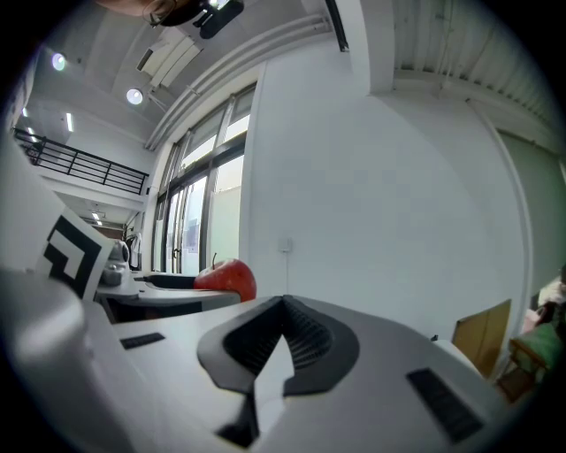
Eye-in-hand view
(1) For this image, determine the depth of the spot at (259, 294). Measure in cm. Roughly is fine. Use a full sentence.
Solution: The spot at (259, 294) lies at roughly 84 cm from the camera.
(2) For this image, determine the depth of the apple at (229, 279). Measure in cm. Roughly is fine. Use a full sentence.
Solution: The apple at (229, 279) lies at roughly 13 cm from the camera.
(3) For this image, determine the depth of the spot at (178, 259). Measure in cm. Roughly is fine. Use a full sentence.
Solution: The spot at (178, 259) lies at roughly 185 cm from the camera.
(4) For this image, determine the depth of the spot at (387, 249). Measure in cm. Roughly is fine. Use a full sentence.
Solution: The spot at (387, 249) lies at roughly 58 cm from the camera.
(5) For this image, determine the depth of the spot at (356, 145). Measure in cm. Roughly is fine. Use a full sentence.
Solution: The spot at (356, 145) lies at roughly 71 cm from the camera.
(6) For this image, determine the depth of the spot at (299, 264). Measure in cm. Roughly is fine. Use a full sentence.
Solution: The spot at (299, 264) lies at roughly 76 cm from the camera.
